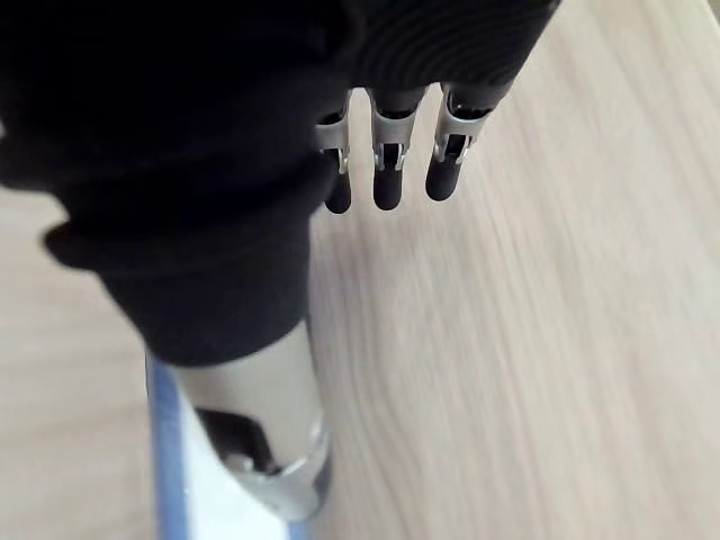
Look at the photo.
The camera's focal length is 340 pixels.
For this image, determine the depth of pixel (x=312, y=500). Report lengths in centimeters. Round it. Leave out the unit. 11
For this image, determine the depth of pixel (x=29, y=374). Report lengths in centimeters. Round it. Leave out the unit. 21
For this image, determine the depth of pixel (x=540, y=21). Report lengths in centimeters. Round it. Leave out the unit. 5
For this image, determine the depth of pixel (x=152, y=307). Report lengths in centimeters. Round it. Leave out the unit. 5
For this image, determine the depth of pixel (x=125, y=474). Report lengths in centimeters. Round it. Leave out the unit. 22
